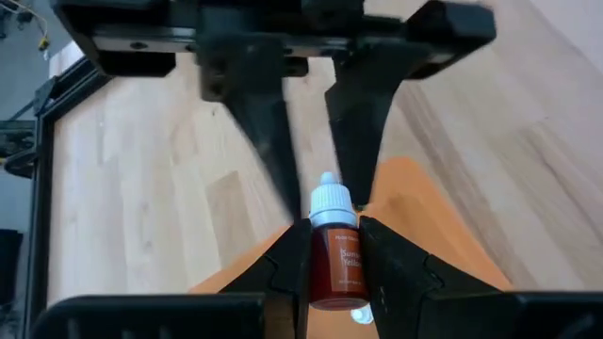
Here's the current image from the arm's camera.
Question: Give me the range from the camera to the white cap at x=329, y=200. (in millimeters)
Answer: 101 mm

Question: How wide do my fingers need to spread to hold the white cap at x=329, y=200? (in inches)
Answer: 0.5 in

